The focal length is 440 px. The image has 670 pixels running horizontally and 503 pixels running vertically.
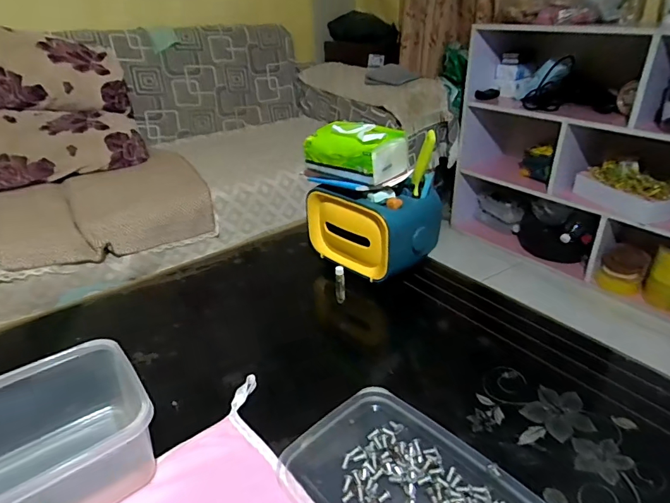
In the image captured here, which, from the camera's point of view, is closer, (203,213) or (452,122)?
(203,213)

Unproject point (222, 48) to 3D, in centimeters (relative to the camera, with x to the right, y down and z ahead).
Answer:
(-51.5, -92.5, 203.0)

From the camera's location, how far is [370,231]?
0.697 m

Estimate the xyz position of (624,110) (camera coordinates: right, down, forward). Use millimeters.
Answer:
(1573, -769, 2419)

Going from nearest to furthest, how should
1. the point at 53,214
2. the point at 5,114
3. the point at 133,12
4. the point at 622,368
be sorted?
the point at 622,368, the point at 53,214, the point at 5,114, the point at 133,12

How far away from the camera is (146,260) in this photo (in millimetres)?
1250

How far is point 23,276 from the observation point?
1.045 m

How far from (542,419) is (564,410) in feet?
0.102

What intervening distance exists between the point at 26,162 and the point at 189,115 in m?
0.765

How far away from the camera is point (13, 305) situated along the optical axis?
1074 mm

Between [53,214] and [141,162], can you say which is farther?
[141,162]

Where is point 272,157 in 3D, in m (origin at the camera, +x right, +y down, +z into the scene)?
(-0.245, -0.368, 1.730)

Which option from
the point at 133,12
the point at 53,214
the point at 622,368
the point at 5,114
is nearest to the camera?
the point at 622,368

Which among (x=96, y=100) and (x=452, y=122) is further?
(x=452, y=122)

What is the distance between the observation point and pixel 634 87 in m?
2.192

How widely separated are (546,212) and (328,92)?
1.247 metres

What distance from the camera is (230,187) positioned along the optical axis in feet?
4.680

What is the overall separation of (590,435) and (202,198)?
1.155 meters

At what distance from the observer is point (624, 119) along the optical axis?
242.3cm

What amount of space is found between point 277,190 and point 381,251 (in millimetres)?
823

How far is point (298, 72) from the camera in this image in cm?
227.5

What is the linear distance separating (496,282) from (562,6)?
1.173 m

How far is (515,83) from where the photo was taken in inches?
89.38
